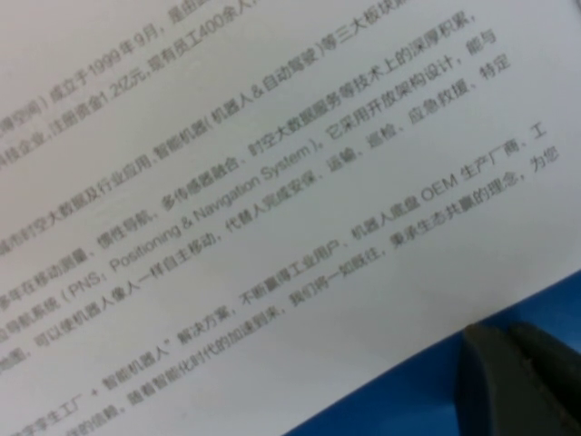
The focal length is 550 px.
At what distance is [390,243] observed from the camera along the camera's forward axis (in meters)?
0.109

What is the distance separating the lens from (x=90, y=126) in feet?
0.358

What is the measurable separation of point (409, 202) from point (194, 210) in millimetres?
43

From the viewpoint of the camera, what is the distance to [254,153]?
10.8 cm

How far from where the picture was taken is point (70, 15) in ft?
0.357

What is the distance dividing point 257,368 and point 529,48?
8.2cm

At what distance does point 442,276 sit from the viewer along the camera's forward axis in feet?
0.358

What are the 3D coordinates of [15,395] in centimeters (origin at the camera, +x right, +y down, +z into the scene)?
(-5.6, 3.5, 11.3)

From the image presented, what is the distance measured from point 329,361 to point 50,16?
0.290 feet

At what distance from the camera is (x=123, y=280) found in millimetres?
111

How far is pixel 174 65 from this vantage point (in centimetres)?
10.8

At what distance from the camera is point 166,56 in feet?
0.353

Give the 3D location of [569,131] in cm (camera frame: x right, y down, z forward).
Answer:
(5.4, -1.8, 10.6)

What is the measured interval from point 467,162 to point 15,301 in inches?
3.71

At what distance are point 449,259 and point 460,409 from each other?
0.029m

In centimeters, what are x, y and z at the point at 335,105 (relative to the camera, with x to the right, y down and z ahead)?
(0.9, -2.3, 10.7)

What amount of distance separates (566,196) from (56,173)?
0.329 feet

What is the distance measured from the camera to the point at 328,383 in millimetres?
112
